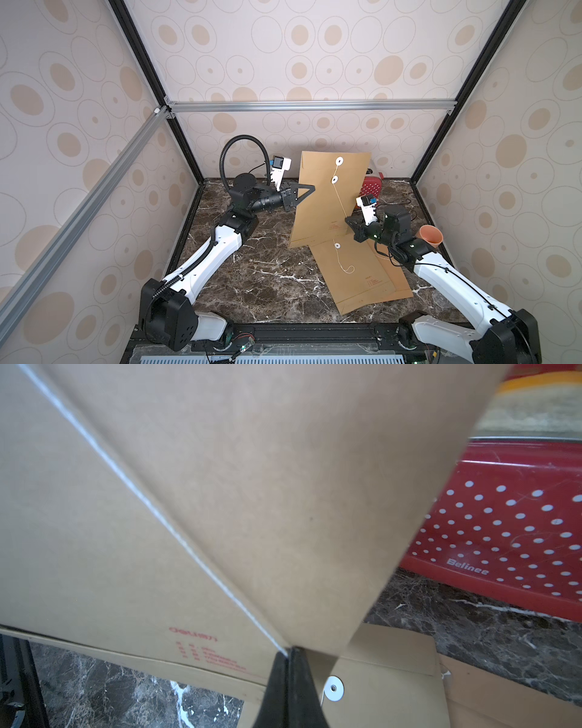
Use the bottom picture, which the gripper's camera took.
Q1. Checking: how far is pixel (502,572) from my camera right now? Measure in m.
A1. The camera is 0.246 m from pixel (502,572).

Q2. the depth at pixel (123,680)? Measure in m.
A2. About 0.346 m.

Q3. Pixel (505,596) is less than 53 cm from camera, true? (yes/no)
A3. Yes

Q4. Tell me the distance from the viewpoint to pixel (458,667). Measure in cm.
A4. It's 24.8 cm away.

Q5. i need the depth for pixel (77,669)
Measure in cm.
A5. Roughly 37.9 cm.

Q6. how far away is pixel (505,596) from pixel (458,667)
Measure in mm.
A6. The distance is about 106 mm.

